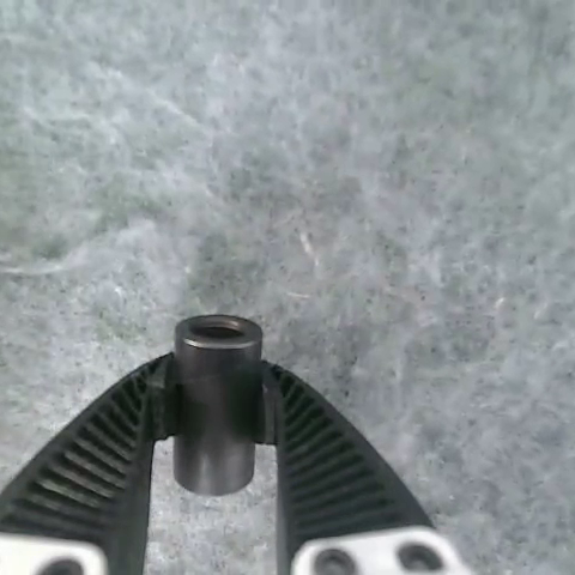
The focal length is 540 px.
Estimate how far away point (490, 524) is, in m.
0.136
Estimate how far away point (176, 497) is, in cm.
13.9
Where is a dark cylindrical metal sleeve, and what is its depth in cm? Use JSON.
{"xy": [219, 365], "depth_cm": 10.8}
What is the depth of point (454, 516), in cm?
13.6
